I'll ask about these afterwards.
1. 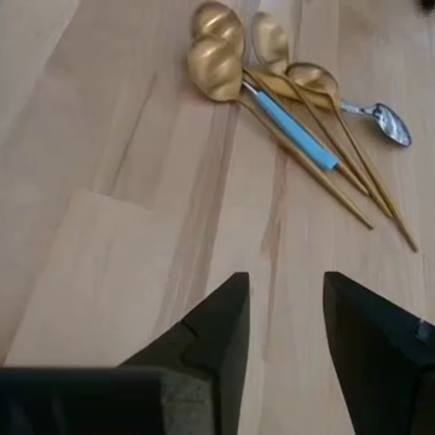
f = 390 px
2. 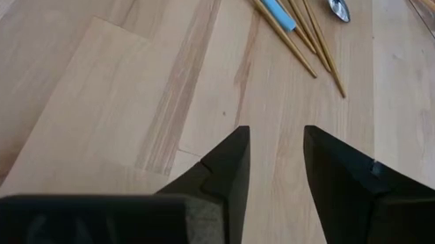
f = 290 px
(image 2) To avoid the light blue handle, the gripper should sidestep left.
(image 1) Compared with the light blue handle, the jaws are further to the left in the image.
